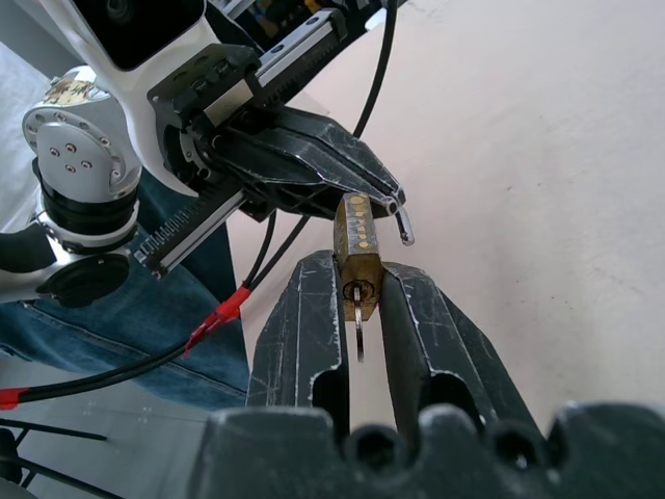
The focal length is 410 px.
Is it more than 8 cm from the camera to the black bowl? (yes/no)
Can't see any black bowl
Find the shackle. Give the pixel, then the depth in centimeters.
<400, 220>, 11.7 cm
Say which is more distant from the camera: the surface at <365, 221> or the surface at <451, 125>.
surface at <451, 125>
